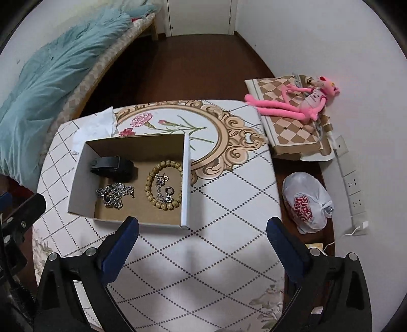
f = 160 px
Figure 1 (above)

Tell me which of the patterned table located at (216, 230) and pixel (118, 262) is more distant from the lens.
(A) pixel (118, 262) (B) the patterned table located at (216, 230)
(B)
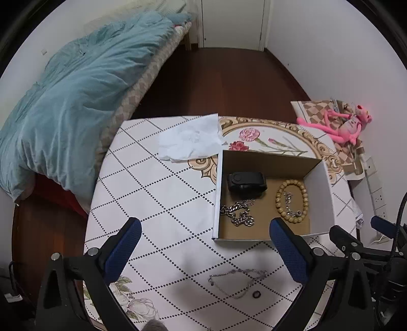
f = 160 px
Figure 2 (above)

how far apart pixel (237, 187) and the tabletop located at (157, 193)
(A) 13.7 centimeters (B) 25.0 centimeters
(A)
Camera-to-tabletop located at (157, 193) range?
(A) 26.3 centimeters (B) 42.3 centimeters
(A)
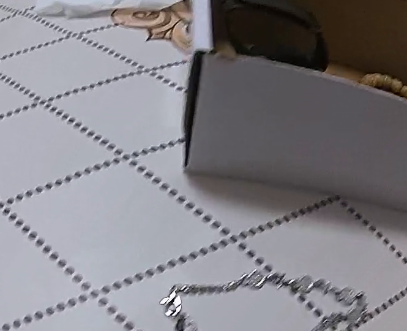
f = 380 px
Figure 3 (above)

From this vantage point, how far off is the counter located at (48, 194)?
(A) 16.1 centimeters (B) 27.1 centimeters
(A)
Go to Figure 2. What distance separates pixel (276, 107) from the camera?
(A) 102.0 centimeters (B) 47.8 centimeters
(A)
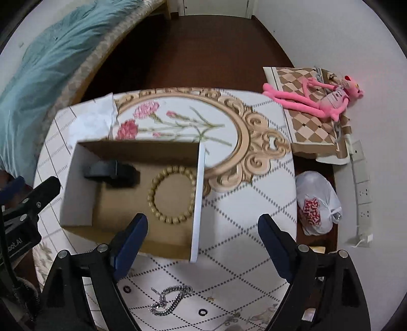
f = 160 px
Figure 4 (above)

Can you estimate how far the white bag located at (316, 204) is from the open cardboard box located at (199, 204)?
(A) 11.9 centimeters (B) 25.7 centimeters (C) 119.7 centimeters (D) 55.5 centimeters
(D)
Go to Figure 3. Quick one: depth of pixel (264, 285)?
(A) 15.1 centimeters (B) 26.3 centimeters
(A)
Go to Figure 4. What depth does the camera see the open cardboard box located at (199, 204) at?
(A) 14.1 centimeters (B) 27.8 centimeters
(A)
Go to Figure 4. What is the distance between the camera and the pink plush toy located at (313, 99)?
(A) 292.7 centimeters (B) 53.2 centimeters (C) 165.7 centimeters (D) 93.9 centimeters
(B)
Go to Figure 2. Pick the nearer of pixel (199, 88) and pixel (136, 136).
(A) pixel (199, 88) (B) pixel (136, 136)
(B)
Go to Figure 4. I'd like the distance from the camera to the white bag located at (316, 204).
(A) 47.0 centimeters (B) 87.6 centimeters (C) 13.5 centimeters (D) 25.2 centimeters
(A)
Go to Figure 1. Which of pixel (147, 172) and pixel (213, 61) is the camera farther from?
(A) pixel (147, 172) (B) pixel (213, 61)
(B)
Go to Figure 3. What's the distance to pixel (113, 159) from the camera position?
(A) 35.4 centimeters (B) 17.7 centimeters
(B)
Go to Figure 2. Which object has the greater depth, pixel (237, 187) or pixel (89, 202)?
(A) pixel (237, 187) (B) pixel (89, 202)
(B)
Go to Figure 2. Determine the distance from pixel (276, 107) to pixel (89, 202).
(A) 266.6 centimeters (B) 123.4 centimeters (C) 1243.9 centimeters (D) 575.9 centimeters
(B)
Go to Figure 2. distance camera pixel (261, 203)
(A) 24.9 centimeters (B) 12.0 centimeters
(A)
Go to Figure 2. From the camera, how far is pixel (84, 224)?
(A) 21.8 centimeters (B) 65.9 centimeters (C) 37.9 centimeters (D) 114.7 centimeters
(B)
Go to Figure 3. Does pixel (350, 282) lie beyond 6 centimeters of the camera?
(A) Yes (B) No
(A)
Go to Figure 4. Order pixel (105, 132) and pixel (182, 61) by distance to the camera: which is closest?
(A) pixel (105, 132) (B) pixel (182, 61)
(A)
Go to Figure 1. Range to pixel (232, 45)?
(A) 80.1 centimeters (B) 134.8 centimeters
(B)
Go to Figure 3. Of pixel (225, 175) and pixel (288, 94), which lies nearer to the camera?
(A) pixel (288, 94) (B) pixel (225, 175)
(A)
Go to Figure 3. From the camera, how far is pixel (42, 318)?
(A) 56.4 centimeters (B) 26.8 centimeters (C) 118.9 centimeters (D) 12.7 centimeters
(D)
